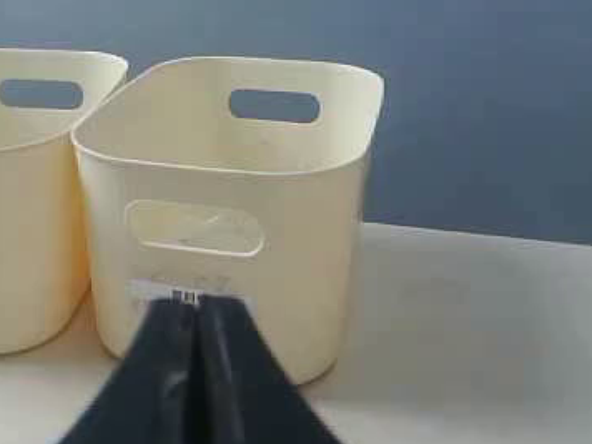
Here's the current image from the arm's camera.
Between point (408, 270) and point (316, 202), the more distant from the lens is point (408, 270).
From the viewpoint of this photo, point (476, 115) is 0.95 metres away.
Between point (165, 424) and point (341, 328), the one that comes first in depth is point (165, 424).
